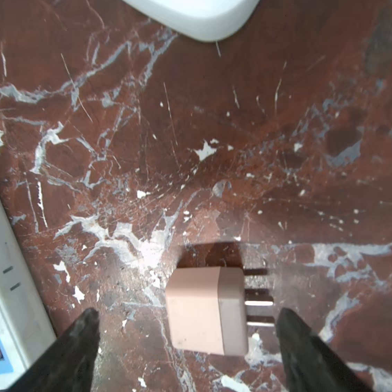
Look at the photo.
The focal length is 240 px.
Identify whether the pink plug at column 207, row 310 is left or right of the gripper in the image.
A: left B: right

B

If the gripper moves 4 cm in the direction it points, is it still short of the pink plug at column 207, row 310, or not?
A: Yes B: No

B

